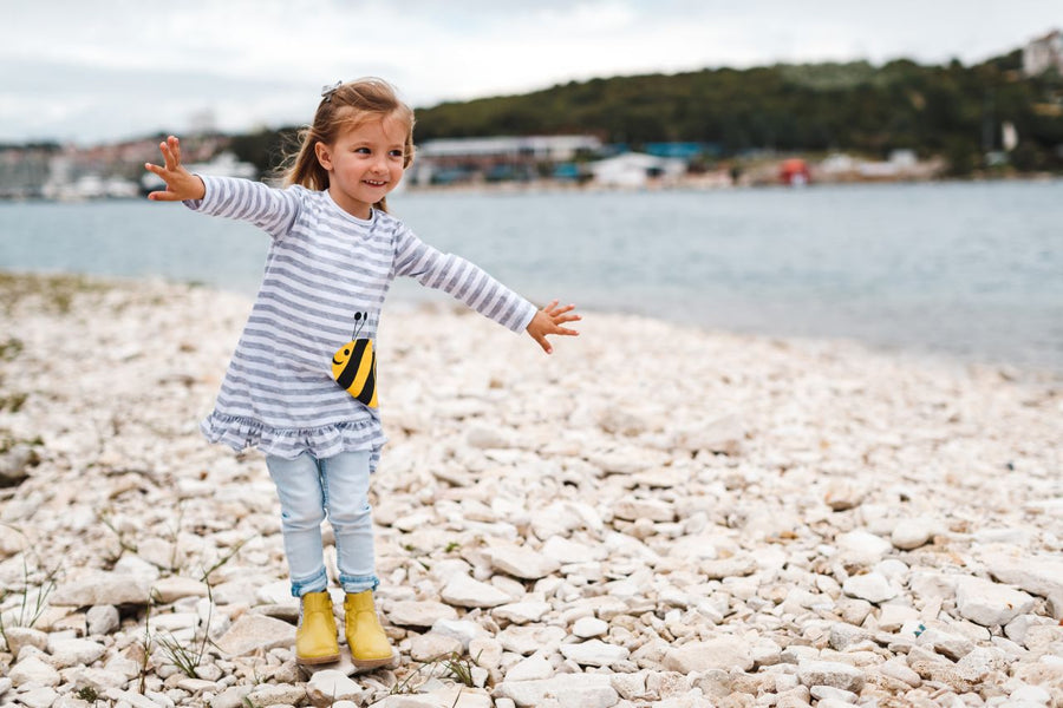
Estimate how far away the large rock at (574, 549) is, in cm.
402.0
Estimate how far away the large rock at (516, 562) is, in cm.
385.7
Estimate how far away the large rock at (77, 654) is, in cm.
316.0
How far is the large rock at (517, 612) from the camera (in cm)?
349.8
